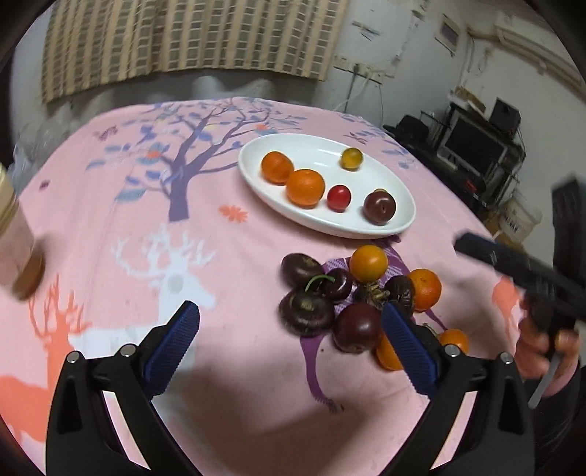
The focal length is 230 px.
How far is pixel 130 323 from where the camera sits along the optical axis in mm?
131

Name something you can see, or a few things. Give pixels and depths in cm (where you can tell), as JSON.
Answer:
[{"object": "TV stand", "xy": [476, 147]}, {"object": "red tomato", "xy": [338, 198], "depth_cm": 25.5}, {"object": "yellow fruit", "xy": [352, 158], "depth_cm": 34.9}, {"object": "dark plum", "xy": [379, 207], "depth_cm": 24.9}, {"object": "tan lid", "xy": [5, 194]}, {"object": "white oval plate", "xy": [403, 220]}]

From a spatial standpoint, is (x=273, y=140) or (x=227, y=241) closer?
(x=227, y=241)

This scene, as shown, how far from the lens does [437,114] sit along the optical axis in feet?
3.765

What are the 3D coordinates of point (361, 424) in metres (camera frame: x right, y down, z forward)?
(0.051, 0.130, 0.114)

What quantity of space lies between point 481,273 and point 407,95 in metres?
1.351

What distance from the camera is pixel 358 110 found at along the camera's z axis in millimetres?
1100

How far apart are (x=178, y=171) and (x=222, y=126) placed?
7.51 inches

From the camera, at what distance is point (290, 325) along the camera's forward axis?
15.1 centimetres

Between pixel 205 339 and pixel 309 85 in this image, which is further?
pixel 309 85

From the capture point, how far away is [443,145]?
3.952 ft

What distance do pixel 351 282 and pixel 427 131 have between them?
1.299 meters

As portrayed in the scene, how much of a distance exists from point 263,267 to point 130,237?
13.8cm

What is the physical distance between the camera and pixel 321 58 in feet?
2.454

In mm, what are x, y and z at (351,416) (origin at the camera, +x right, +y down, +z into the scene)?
(44, 123, 119)

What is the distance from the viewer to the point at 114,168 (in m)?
0.248

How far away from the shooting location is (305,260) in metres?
0.186

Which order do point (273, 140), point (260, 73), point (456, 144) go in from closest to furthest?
1. point (273, 140)
2. point (260, 73)
3. point (456, 144)
